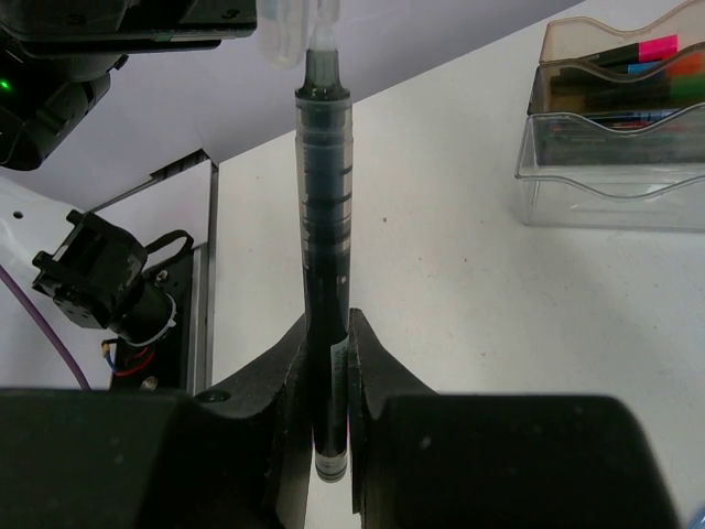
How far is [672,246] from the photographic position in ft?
1.102

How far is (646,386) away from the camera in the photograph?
0.285 metres

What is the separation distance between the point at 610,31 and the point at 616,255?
26.6 centimetres

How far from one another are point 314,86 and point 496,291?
0.325 metres

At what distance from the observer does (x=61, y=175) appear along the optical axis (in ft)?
2.181

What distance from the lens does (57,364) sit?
511mm

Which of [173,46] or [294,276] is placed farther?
[294,276]

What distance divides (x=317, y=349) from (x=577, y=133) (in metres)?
0.379

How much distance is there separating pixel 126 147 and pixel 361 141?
37.1 centimetres

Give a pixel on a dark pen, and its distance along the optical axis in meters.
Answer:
(328, 219), 0.082 meters

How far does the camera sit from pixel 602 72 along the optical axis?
0.414 metres

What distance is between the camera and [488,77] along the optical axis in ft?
1.808

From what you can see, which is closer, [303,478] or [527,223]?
[303,478]

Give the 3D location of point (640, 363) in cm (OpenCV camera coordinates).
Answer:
(19.8, 6.4, 29.4)

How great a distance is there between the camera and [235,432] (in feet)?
0.148

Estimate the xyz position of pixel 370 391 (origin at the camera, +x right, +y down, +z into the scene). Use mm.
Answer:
(3, 22, 79)

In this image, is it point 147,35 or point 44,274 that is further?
point 44,274

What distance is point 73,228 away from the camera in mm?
367
